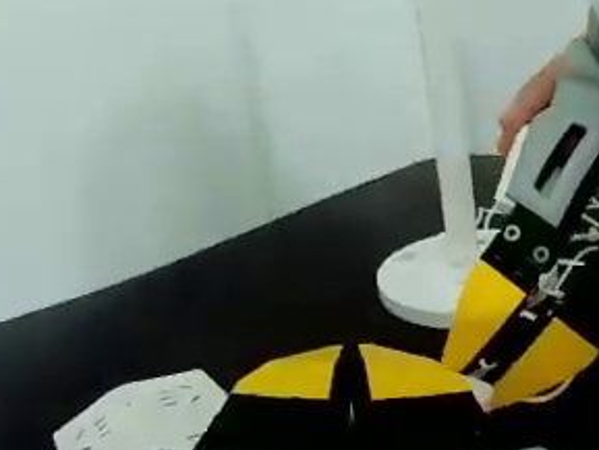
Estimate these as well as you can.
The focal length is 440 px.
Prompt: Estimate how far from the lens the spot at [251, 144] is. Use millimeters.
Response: 585 millimeters.

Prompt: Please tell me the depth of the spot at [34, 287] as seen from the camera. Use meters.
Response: 0.446 meters.

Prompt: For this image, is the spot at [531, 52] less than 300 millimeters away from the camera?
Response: No.

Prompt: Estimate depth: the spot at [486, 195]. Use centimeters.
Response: 51.4 centimeters.

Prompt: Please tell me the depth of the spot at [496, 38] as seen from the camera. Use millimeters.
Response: 645 millimeters.

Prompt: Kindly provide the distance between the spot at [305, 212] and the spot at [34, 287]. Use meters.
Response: 0.375 meters.

